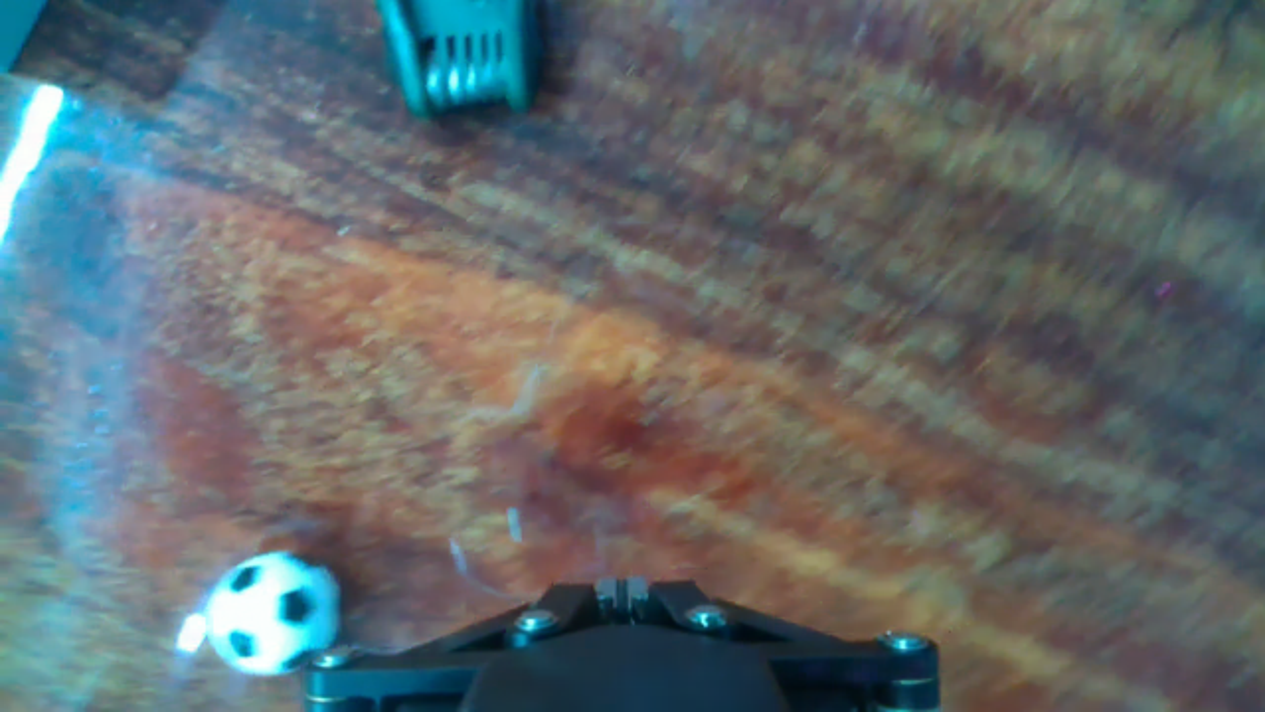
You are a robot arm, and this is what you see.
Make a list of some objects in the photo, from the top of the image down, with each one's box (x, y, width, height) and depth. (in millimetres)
- teal plastic clip: [378, 0, 164, 119], 255 mm
- small soccer ball: [206, 552, 134, 124], 255 mm

